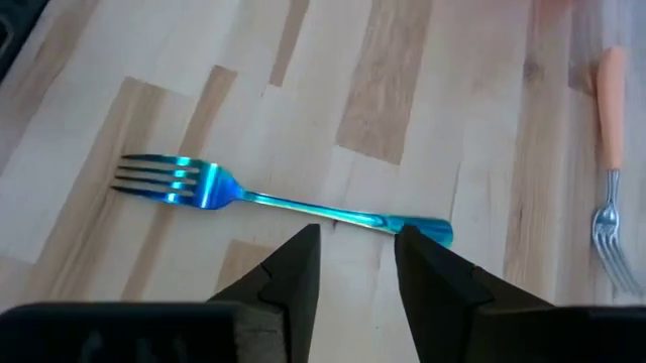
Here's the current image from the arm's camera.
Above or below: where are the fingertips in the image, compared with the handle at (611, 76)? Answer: below
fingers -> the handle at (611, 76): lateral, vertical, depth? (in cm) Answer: right: 23.7, then up: 4.4, then forward: 20.1
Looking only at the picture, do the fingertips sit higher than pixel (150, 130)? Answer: no
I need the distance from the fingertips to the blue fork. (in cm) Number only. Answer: 11.1
